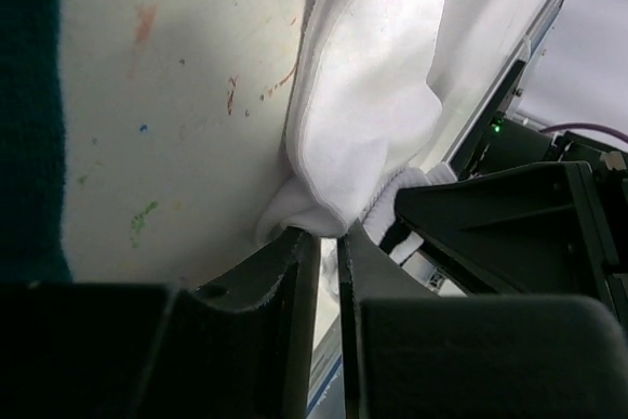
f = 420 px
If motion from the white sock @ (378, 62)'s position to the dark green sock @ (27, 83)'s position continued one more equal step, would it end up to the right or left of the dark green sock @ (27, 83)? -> Left
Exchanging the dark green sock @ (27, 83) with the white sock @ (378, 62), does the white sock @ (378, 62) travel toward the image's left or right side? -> Left
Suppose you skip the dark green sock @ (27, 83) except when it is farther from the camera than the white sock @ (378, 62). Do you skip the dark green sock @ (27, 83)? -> Yes
